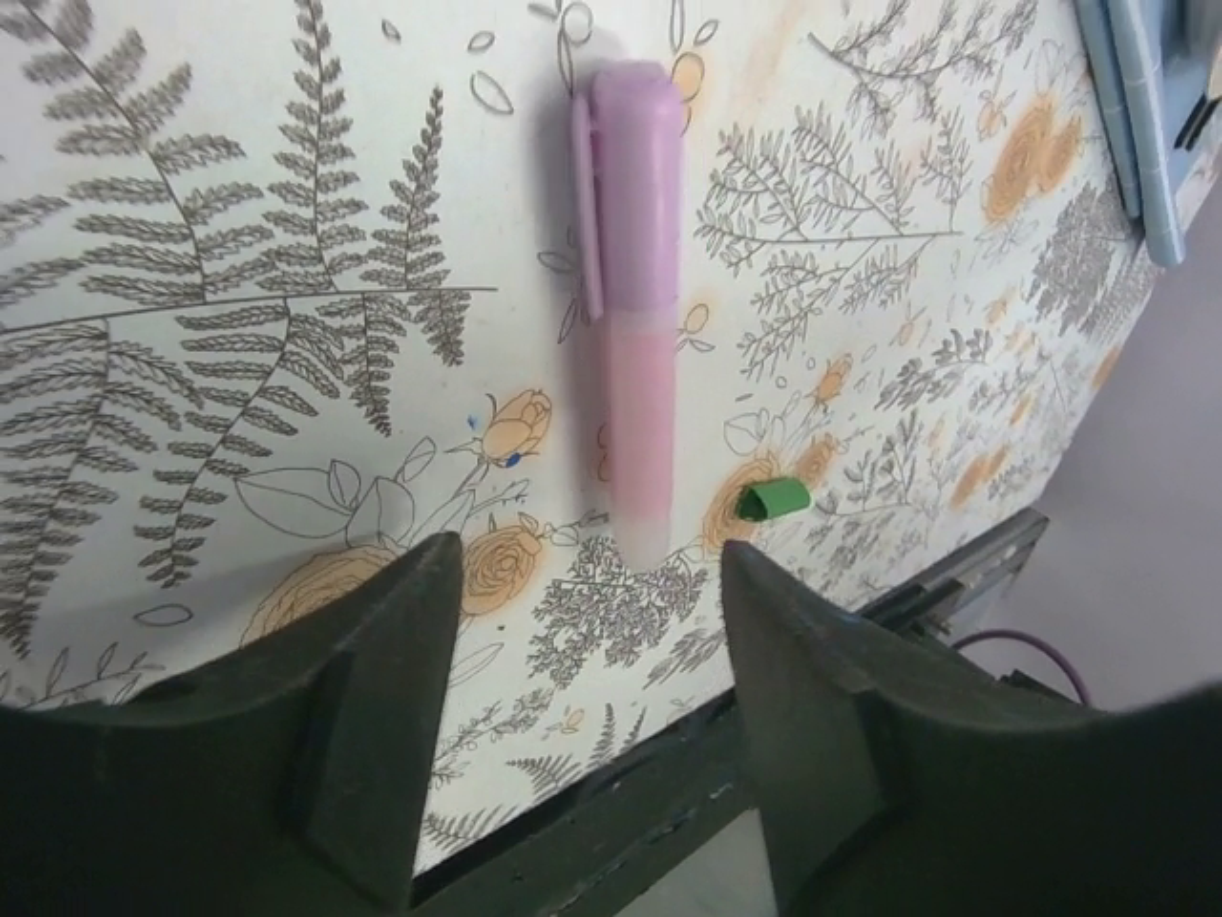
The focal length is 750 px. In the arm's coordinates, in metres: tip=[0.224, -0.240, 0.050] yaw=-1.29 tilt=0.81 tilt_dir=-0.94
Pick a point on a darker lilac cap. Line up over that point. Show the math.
Darker lilac cap: at (629, 191)
Going straight down, the gripper lands at: (487, 483)
Offset right in the image ≈ 0.024 m
Offset up in the image ≈ 0.063 m
Image right, in the arm's axes = (cos(yaw), sin(yaw)) = (cos(-1.29), sin(-1.29)) = (0.277, -0.961)
Image up, in the arm's axes = (-sin(yaw), cos(yaw)) = (0.961, 0.277)
Move = offset right · image right + offset up · image up = 0.024 · (0.277, -0.961) + 0.063 · (0.961, 0.277) = (0.067, -0.006) m
New position = tip + move = (0.224, -0.240) + (0.067, -0.006) = (0.291, -0.246) m
Distance to move = √(0.067² + (-0.006)²) = 0.067 m
Lined up to begin with (within 0.02 m)? 0.067 ≥ 0.02, so no
